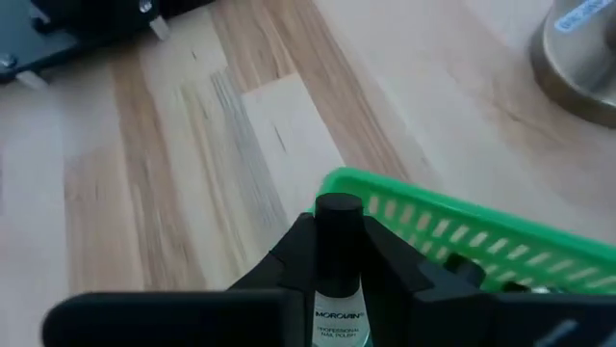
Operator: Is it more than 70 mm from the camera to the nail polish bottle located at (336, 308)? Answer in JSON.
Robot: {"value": true}
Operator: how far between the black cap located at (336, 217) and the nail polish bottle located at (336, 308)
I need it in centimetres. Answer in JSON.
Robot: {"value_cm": 2.9}
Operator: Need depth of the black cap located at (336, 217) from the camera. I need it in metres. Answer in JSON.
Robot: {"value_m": 0.090}
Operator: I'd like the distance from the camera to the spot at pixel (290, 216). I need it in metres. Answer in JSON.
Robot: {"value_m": 0.177}
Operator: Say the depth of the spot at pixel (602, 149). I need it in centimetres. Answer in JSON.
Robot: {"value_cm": 16.8}
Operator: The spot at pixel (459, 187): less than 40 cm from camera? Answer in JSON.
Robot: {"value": true}
